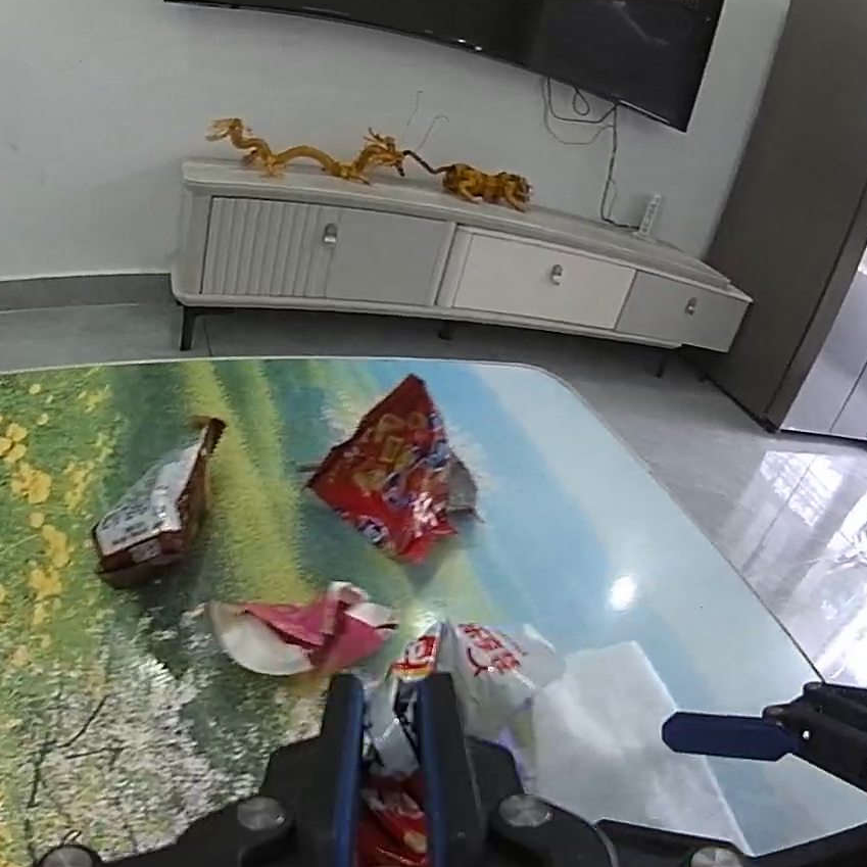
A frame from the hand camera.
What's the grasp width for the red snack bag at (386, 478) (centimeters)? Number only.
6.0
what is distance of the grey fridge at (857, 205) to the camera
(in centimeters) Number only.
136.5
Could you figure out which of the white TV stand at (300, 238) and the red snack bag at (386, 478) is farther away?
white TV stand
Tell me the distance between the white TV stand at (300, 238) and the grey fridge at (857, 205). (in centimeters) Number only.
170.6
